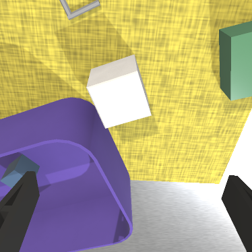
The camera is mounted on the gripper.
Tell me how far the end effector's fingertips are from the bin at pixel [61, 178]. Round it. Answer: Measured from the fingertips, the bin at pixel [61, 178] is 22 cm away.
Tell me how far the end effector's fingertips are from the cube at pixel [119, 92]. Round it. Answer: Measured from the fingertips, the cube at pixel [119, 92] is 10 cm away.
